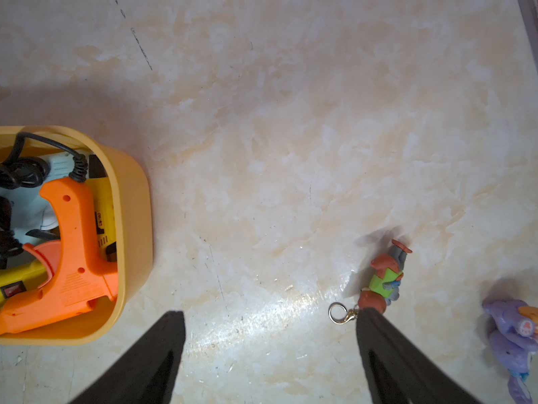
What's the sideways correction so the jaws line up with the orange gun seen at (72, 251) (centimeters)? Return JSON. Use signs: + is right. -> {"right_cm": -16.2}
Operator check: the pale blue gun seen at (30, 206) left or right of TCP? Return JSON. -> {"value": "left"}
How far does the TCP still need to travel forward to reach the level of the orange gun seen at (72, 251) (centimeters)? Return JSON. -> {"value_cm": 8.5}
